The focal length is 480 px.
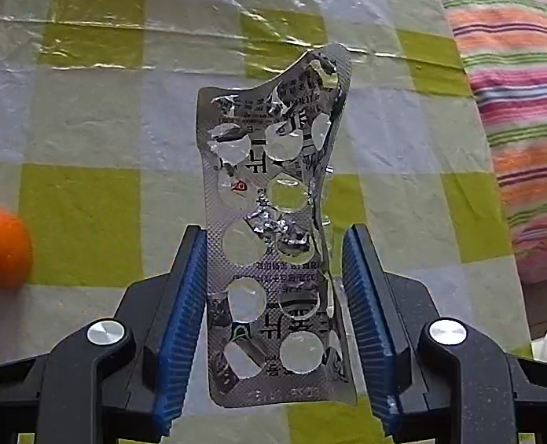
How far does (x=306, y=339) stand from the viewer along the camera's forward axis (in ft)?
0.390

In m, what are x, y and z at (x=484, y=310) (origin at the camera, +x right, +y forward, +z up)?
(0.117, 0.253, -0.054)

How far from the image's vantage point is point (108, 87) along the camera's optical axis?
0.227 m

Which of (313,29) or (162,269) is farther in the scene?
(313,29)

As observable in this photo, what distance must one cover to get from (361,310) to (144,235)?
5.27 inches

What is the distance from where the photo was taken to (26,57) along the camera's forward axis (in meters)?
0.216

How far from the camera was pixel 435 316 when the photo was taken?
0.092 meters

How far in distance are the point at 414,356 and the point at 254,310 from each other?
47 mm

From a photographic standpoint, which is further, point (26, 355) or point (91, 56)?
point (91, 56)

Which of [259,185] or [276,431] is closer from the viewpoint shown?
[259,185]

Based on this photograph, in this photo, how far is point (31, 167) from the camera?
20.1 centimetres

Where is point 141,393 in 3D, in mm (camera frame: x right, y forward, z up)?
(-21, 74, -29)

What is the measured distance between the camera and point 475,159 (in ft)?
0.947

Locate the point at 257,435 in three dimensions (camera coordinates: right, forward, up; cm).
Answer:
(-0.7, 19.7, -9.4)

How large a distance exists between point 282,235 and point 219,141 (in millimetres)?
29

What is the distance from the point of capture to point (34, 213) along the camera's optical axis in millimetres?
196

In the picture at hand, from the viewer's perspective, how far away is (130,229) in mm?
209

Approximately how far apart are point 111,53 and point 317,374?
0.637 feet

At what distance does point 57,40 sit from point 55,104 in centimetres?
4.0

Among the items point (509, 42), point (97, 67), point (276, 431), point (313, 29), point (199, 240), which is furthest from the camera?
point (509, 42)

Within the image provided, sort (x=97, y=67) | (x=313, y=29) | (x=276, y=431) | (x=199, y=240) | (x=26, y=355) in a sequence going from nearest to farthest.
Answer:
(x=199, y=240) → (x=26, y=355) → (x=276, y=431) → (x=97, y=67) → (x=313, y=29)

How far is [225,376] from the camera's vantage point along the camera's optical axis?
0.389 feet

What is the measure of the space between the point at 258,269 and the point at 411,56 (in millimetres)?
240
